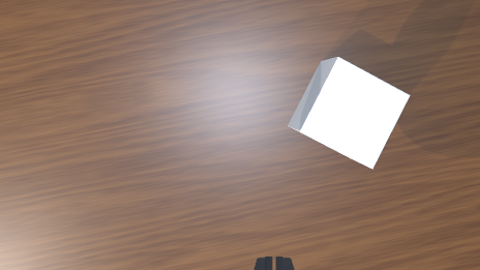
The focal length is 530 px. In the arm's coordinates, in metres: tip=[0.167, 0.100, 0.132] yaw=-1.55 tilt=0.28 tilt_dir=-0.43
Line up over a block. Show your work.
Block: at (349, 111)
Where the gripper would land: (248, 198)
Offset right in the picture ≈ 0.041 m
Offset up in the picture ≈ 0.043 m
Picture right, in the arm's axes = (cos(yaw), sin(yaw)) = (cos(-1.55), sin(-1.55)) = (0.021, -1.000)
Picture up, in the arm's axes = (-sin(yaw), cos(yaw)) = (1.000, 0.021)
Move = offset right × picture right + offset up × picture up = 0.041 × (0.021, -1.000) + 0.043 × (1.000, 0.021) = (0.044, -0.040) m
Target = tip + move = (0.167, 0.100) + (0.044, -0.040) = (0.211, 0.060) m
Length of the move = √(0.044² + (-0.040)²) = 0.059 m
Lined up to begin with (within 0.02 m)? 0.059 ≥ 0.02, so no
